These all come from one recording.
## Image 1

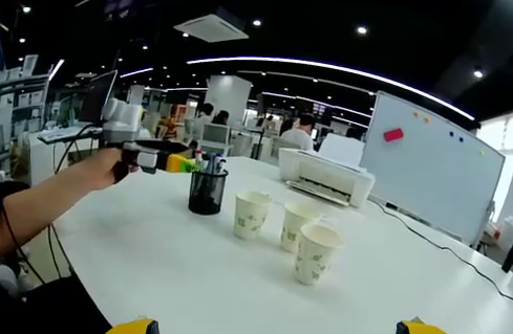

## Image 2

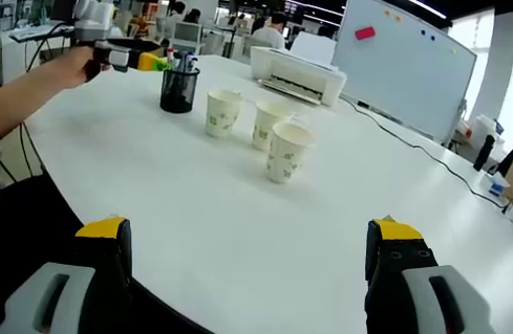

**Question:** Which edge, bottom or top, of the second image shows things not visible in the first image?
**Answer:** Bottom

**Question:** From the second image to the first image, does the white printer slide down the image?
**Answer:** Yes

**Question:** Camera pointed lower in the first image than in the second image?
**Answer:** No

